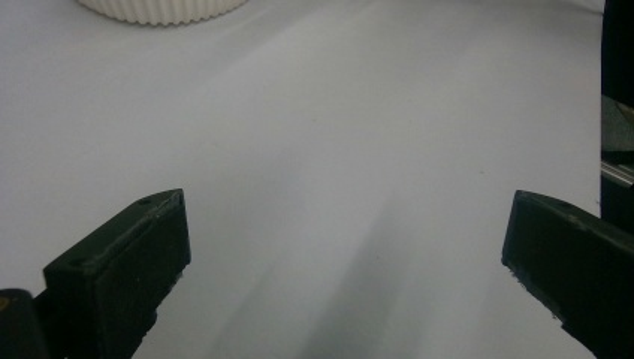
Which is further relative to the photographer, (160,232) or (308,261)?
(308,261)

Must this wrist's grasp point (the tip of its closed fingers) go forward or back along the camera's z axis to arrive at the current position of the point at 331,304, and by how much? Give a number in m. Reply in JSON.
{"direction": "forward", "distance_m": 0.023}

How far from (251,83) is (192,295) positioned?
0.14 metres

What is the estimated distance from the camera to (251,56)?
225mm

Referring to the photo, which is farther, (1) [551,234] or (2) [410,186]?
(2) [410,186]

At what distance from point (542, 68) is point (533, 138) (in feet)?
0.33

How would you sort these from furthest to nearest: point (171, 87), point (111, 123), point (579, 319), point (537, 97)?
point (537, 97)
point (171, 87)
point (111, 123)
point (579, 319)

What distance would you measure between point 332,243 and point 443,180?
79 millimetres

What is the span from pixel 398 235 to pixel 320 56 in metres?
0.15

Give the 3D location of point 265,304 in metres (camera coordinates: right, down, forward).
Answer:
(-0.021, 0.051, 0.133)

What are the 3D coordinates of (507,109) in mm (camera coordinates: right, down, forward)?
(139, -51, 236)

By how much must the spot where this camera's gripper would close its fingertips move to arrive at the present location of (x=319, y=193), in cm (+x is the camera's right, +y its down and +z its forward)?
(-0.9, 0.0, 5.4)

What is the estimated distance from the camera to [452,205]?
177 millimetres

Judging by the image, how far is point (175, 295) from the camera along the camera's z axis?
0.13 m

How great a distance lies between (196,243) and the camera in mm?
143

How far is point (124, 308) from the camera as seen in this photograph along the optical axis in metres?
0.06

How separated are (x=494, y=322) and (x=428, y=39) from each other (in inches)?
8.98

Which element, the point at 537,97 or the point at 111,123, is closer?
the point at 111,123

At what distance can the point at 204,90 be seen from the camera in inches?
7.82

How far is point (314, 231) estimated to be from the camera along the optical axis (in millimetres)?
155

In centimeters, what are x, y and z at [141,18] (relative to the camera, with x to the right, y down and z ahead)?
(-11.8, -10.8, 21.5)

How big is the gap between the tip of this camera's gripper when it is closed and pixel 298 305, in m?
0.05

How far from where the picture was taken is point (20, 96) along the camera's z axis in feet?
0.57

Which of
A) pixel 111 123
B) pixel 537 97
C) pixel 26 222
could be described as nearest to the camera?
pixel 26 222

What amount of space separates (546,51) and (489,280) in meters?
0.26

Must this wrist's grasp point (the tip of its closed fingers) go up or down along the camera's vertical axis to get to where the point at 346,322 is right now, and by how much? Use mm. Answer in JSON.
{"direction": "down", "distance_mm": 51}

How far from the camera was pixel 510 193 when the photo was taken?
18.9 cm
